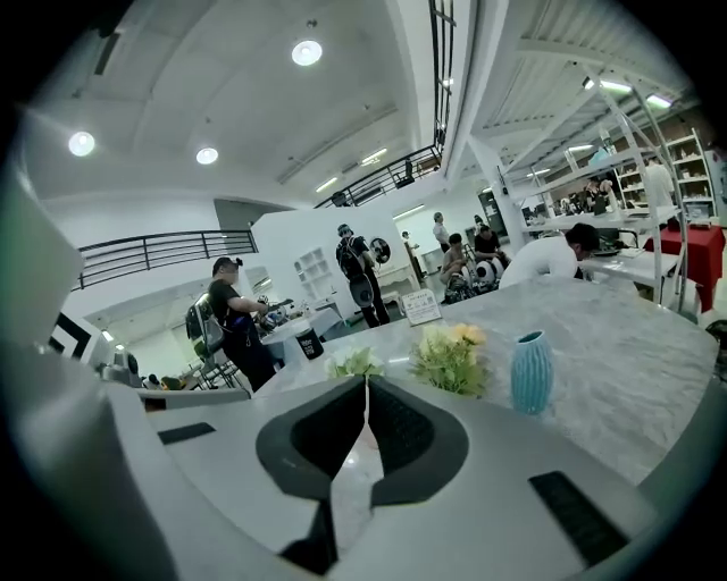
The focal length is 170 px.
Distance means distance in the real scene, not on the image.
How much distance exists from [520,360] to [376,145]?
6.28 meters

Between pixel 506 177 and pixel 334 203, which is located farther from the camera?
pixel 334 203

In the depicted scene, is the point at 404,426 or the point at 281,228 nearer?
the point at 404,426

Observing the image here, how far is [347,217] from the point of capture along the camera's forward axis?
3.68m

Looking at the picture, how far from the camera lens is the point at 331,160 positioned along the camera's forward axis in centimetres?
469.2

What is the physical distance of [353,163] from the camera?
4700 mm

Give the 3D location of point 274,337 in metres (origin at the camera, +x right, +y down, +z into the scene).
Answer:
(-0.853, 0.408, 1.420)

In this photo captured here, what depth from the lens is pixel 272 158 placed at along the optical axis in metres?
3.94

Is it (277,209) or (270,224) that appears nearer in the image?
(270,224)

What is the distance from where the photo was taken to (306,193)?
17.198 feet

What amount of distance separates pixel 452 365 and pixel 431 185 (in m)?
5.11

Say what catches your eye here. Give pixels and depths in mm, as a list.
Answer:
- yellow flowers (449, 358): 251 mm

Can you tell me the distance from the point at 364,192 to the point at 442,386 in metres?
5.44

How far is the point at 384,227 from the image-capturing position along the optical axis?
11.784ft

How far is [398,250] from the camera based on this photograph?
138.79 inches

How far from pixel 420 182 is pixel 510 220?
2977mm

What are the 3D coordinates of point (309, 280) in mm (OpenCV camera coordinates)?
(-1357, -277, 3839)

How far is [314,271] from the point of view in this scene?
3.83 m
